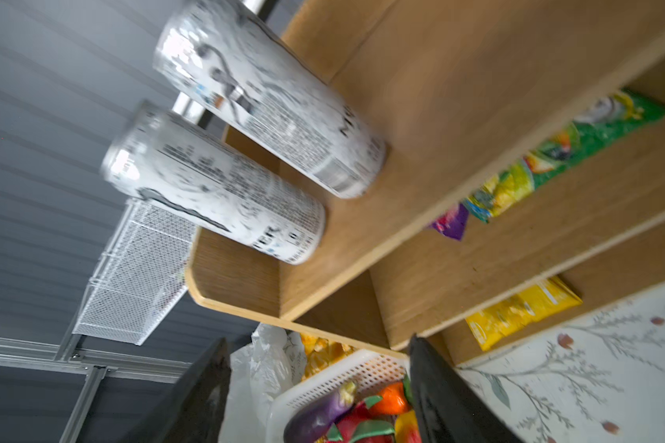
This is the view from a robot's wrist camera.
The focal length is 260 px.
**does moving the green packet seen at (624, 111) to the white basket seen at (375, 370) mean bringing it closer to the camera or farther from the camera?**
farther

**State whether the gripper appears to the left or right of the white basket seen at (375, 370) in the photo.**
left

**Which side is the green packet seen at (624, 111) on compared to the white basket seen at (375, 370) in the image, right or left?**
right

**To land on the white basket seen at (375, 370), should the green packet seen at (624, 111) move up or down on screen?**
down

